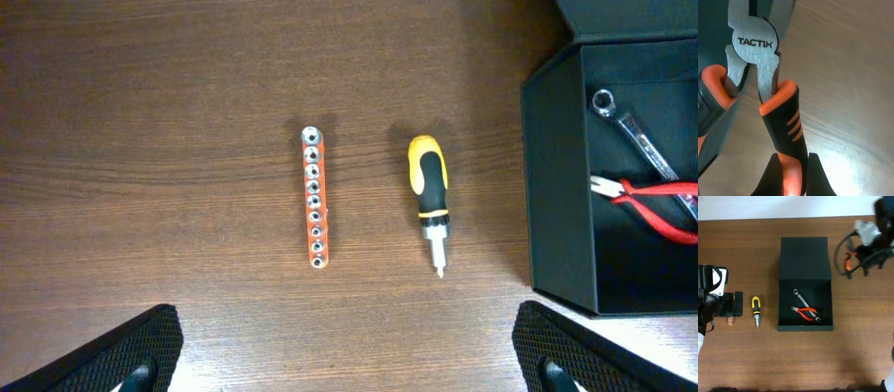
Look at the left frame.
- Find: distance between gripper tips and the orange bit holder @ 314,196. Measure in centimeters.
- 21.0 centimeters
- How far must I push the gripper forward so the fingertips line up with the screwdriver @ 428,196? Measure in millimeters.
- 186 millimeters
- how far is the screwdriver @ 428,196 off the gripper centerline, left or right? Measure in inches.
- 2.5 inches right
